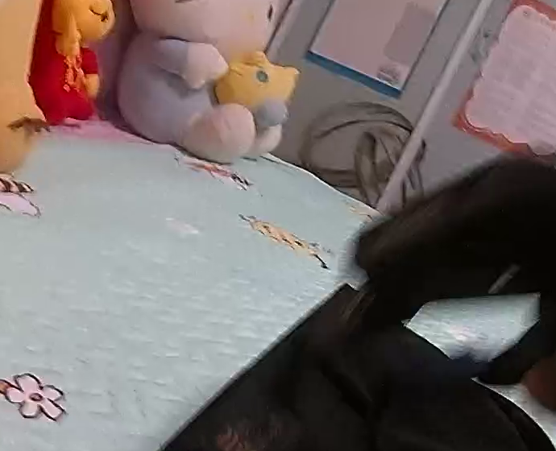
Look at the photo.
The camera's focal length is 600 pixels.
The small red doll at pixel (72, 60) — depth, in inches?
around 33.4 in
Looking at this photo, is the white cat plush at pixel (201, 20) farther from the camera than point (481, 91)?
no
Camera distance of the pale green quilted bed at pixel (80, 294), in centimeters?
around 37.1 cm
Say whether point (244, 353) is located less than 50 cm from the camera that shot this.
yes
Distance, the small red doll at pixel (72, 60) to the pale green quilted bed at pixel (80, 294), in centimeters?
around 59.2 cm
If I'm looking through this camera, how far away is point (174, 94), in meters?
around 1.073 m
